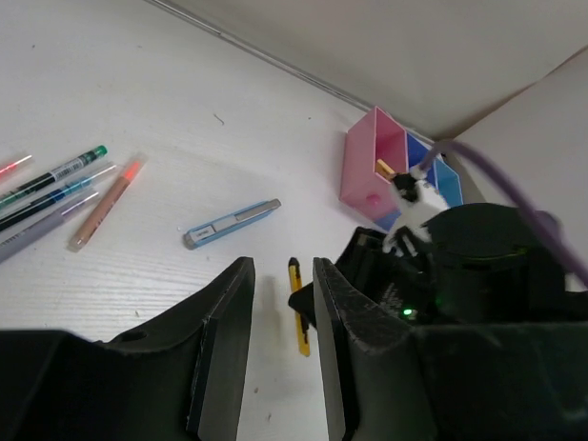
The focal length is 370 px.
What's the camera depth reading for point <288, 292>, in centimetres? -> Maybe 42.4 cm.
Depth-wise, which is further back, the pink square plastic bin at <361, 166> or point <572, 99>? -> Point <572, 99> is deeper.
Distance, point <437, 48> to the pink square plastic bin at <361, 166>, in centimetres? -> My estimate is 31.8 cm.
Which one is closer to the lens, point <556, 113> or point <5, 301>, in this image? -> Point <5, 301> is closest.
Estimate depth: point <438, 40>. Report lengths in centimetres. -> Looks like 66.8 cm.
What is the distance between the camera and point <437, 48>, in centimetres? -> Somewhere near 68.3 cm.
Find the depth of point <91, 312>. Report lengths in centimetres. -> Depth: 29.4 cm.
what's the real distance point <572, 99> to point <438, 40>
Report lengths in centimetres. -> Around 32.7 cm.
